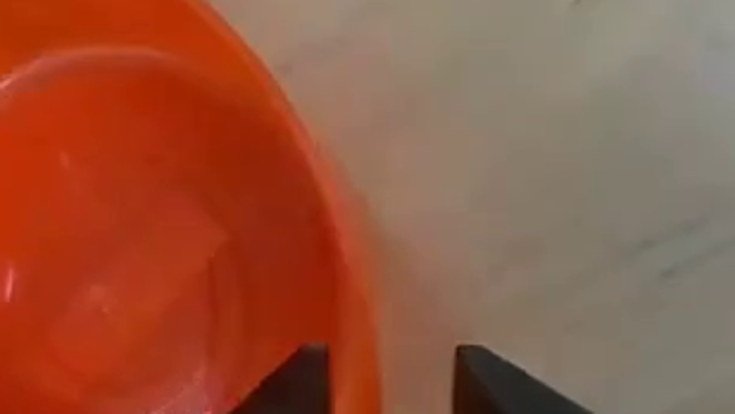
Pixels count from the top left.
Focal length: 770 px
depth of the point at 712,336 = 117 millimeters.
depth of the point at 105,5 = 119 millimeters.
depth of the point at 89,182 = 133 millimeters.
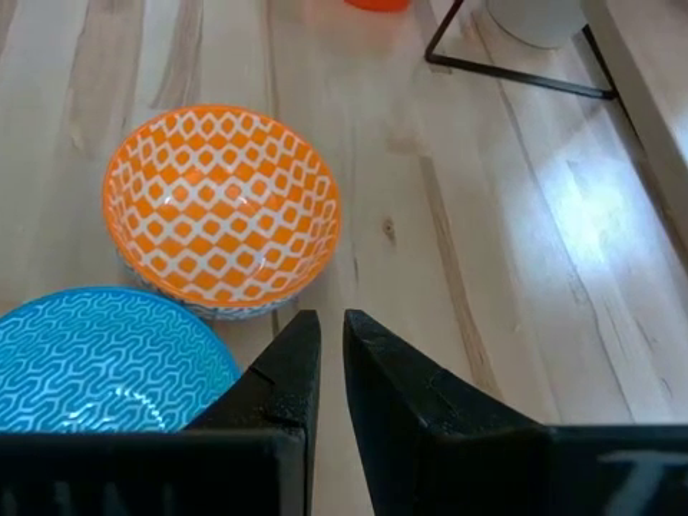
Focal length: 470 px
depth of the orange patterned bowl seen at 221,205 = 271 millimeters.
depth of the point at 604,201 = 404 millimeters.
depth of the point at 437,212 = 341 millimeters.
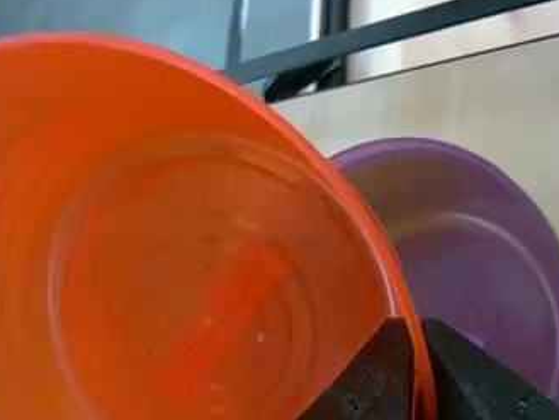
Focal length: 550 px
depth of the point at 420,68 = 243 millimeters.
depth of the point at 313,340 = 135 millimeters.
depth of the point at 131,400 = 157 millimeters.
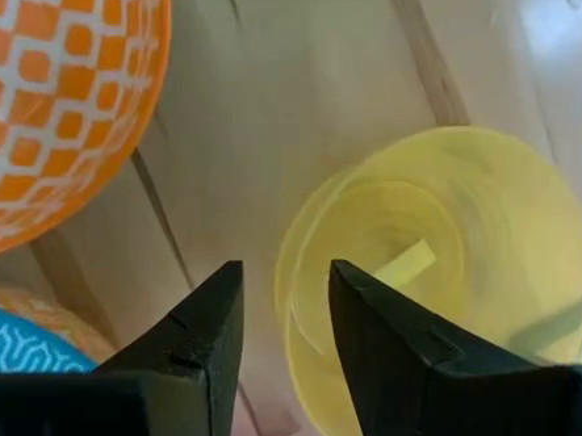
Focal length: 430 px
depth of the yellow bowl seen at 455,279 = 200 millimeters.
depth of the point at 142,351 = 61 millimeters.
depth of the point at 68,298 = 144 millimeters.
